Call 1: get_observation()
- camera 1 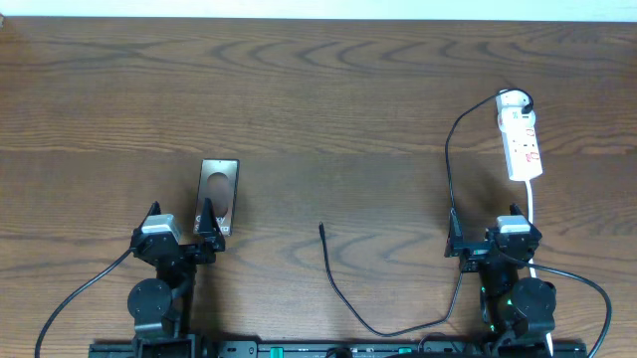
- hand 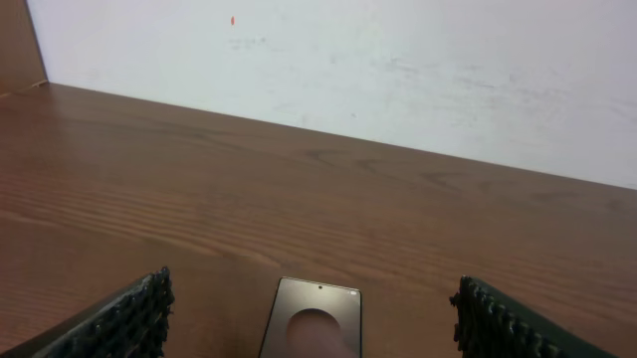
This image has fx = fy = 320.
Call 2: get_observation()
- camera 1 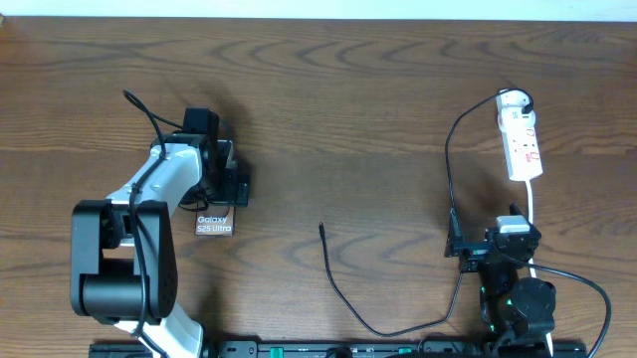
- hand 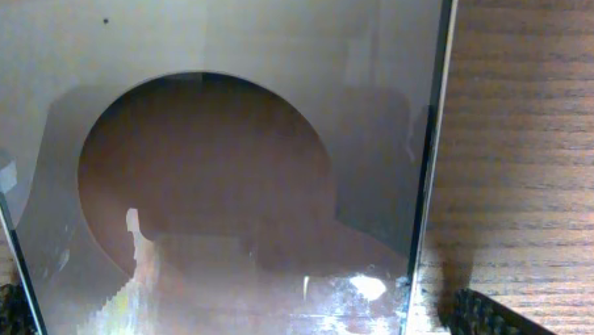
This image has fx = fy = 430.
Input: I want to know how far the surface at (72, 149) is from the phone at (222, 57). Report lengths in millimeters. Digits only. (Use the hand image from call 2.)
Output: 33
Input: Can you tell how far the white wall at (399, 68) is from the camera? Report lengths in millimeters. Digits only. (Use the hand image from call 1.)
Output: 556
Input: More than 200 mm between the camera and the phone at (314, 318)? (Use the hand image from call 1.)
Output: yep
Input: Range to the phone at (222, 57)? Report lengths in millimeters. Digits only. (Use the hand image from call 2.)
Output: 70
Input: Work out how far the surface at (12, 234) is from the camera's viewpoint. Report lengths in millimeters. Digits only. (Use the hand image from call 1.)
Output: 301
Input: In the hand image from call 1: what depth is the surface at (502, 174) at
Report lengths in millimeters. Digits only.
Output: 596
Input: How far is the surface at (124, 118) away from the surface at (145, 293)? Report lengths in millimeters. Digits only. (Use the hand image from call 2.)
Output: 40
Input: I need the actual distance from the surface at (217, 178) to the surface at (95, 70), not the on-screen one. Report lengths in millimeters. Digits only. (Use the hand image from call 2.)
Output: 29
